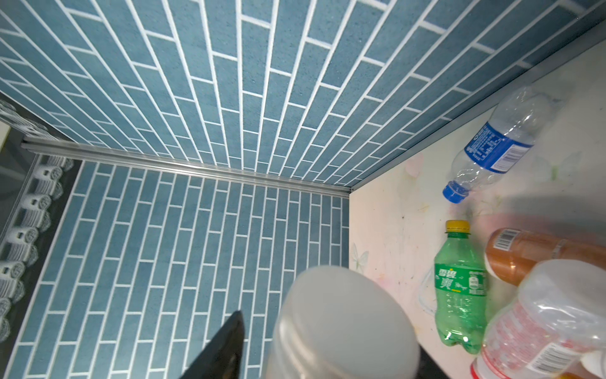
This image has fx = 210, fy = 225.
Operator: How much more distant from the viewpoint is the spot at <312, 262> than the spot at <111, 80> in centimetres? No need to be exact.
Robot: 37 cm
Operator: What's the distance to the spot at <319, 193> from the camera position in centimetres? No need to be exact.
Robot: 79 cm
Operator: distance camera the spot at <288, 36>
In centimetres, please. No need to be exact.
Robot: 28 cm
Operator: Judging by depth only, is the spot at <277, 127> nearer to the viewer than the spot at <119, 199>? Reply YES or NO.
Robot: YES
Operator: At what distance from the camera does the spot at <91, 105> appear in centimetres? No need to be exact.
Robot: 43 cm
